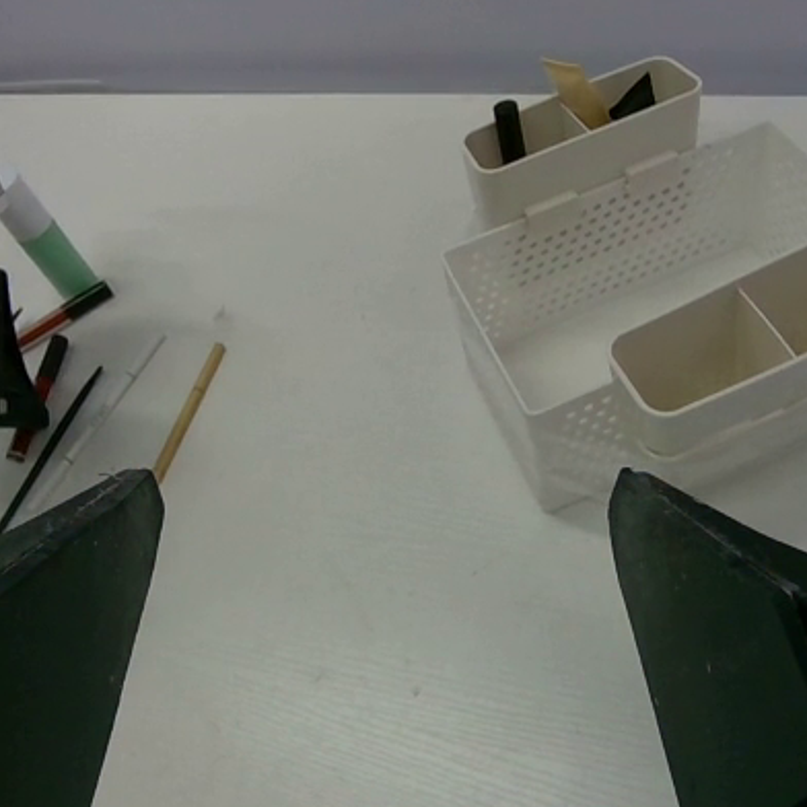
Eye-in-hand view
Q: Fingertips to the white compartment box at (593, 437), what's the distance?
a. 0.11 m b. 0.25 m c. 0.05 m d. 0.54 m
A: b. 0.25 m
